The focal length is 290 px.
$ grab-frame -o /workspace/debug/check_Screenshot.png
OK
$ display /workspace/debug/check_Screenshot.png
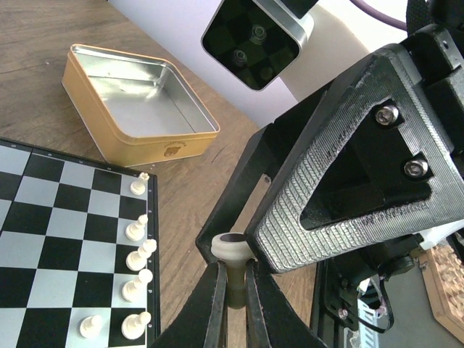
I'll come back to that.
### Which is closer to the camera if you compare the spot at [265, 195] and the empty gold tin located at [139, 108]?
The spot at [265, 195] sits closer.

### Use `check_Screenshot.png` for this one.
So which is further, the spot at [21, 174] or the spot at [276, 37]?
The spot at [21, 174] lies farther out.

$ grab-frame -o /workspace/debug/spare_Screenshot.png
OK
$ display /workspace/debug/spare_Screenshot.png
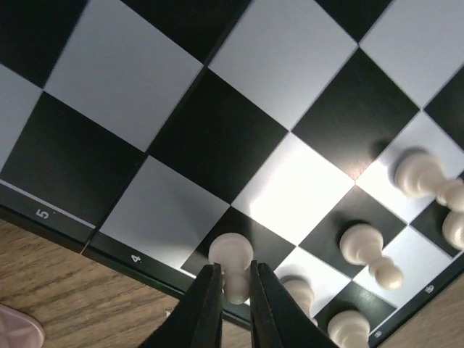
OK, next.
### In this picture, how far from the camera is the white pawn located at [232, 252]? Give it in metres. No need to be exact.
The camera is 0.10 meters from the white pawn located at [232, 252].

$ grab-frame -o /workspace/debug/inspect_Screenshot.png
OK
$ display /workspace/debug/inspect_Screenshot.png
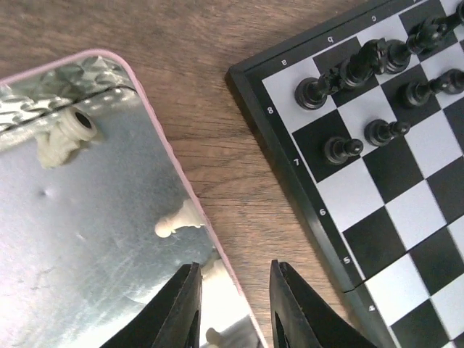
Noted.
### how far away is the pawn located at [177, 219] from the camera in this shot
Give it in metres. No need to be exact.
About 0.15 meters.

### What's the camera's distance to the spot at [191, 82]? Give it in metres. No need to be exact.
That's 0.16 meters.

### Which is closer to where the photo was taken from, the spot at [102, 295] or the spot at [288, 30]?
That would be the spot at [102, 295].

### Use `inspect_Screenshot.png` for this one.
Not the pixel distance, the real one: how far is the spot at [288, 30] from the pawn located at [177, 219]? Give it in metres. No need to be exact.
About 0.13 meters, straight-line.

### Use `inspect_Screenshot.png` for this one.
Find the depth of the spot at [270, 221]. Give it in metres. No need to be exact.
The camera is 0.17 meters from the spot at [270, 221].

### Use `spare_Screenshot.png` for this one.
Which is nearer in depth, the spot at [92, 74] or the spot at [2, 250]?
It's the spot at [92, 74].

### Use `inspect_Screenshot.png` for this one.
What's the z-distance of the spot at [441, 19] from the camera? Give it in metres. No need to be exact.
It's about 0.16 meters away.

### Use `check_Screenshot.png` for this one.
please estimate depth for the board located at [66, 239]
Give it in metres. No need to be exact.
0.27 meters.

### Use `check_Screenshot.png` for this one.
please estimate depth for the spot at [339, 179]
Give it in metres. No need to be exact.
That's 0.13 meters.

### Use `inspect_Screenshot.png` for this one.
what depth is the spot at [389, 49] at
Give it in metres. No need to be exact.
Estimated at 0.16 meters.

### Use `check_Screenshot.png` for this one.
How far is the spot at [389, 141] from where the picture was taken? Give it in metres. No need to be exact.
Estimated at 0.10 meters.

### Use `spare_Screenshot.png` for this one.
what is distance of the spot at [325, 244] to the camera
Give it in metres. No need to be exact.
Close to 0.11 meters.

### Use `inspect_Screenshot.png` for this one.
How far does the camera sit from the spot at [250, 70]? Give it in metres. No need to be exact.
It's roughly 0.15 meters from the lens.

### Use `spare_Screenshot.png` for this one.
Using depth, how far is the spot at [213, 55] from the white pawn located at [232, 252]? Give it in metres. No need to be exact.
Just about 0.06 meters.

